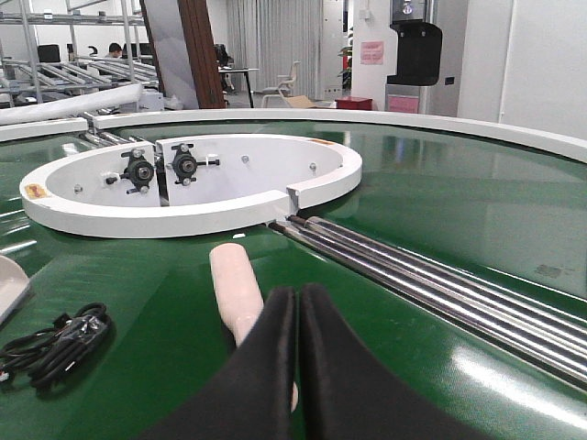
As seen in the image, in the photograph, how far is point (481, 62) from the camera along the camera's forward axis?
3306 mm

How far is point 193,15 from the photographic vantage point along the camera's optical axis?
193.9 cm

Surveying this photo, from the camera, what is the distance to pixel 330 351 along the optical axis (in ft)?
0.27

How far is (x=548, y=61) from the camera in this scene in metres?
2.96

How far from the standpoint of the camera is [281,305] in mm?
105

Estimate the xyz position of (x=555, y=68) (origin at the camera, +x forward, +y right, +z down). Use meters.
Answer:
(2.934, 1.662, -0.872)

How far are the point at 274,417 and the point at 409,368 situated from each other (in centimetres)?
35.2

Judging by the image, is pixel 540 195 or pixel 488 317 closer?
pixel 488 317

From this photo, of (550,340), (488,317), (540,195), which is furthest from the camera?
(540,195)

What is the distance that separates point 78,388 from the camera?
367 mm

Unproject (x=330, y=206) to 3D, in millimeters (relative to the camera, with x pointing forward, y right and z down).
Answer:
(772, 61, 4)

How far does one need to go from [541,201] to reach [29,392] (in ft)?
2.49

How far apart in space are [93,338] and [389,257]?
1.148 ft

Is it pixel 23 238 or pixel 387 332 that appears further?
pixel 23 238

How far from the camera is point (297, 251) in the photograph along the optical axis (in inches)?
23.61

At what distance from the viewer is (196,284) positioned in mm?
518

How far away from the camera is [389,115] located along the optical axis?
5.041 feet

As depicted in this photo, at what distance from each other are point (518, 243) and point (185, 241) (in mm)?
450

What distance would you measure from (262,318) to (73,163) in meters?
0.94

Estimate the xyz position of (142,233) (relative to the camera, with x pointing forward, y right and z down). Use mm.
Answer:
(629, -211, 40)

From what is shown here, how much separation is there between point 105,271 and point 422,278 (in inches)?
14.81

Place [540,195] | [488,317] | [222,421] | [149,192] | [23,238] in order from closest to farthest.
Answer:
[222,421], [488,317], [23,238], [540,195], [149,192]
